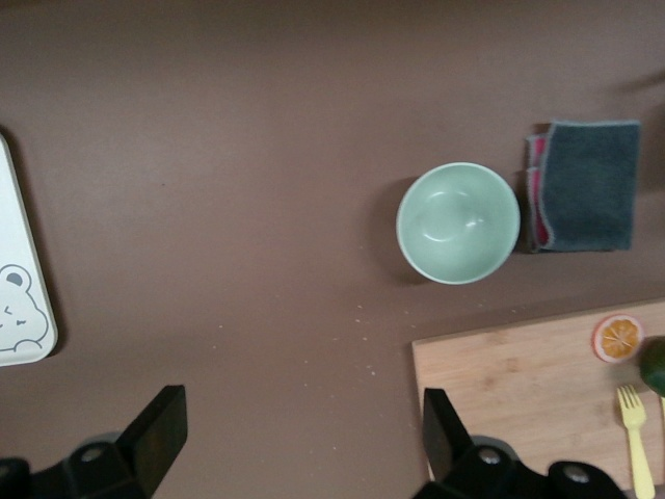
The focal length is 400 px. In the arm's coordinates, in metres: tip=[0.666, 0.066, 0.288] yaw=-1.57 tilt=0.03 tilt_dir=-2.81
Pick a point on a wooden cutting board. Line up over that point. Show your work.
Wooden cutting board: pixel (527, 385)
Spot straight below the gripper: (320, 266)
Error right in the picture ≈ 0.238 m
Error up in the picture ≈ -0.141 m
Picture right, in the arm's axes = (cos(yaw), sin(yaw)) = (cos(-1.57), sin(-1.57)) = (0.001, -1.000)
Picture up, in the arm's axes = (-sin(yaw), cos(yaw)) = (1.000, 0.001)
Move = error right × picture right + error up × picture up = 0.238 × (0.001, -1.000) + (-0.141) × (1.000, 0.001) = (-0.141, -0.238) m
Target = tip + move = (0.666, 0.066) + (-0.141, -0.238) = (0.525, -0.172) m
Length of the move = √((-0.141)² + (-0.238)²) = 0.277 m
Lined up before the move (within 0.02 m)? 0.277 ≥ 0.02, so no
